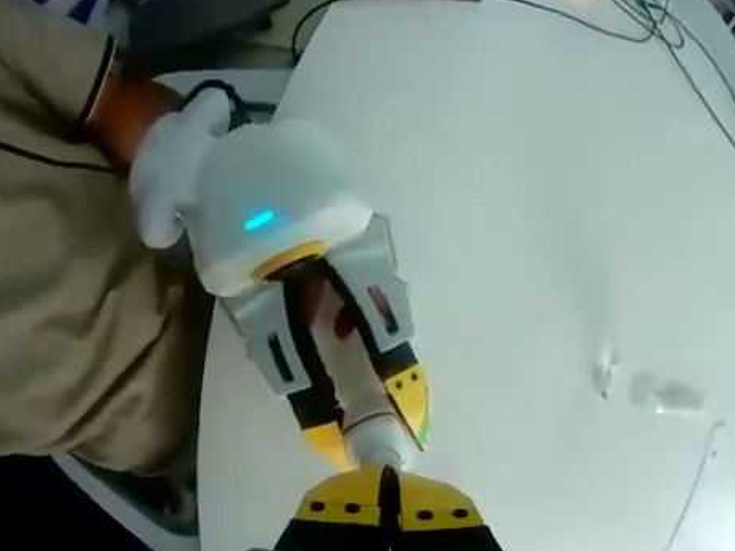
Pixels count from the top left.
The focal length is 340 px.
Query: Does point 222,220 sit beyond the 0.04 m mark from the camera? Write 1 for yes and 0 for no.
Result: 1
Query: Measure the straight-line distance from point 106,248 to point 222,220.
Result: 0.207 m
Query: How far away does point 197,323 sit from the point where this was shot?
Result: 0.261 m
Query: Check the photo: how much farther is point 106,248 than point 290,179?
Result: 0.118 m
Query: What depth would a depth sensor at the camera report for point 650,368?
Result: 0.237 m
Query: what's the real distance point 290,179 to point 650,368
Result: 0.346 m
Query: Which is nearer in depth, point 386,317 or point 447,259?
Result: Point 386,317
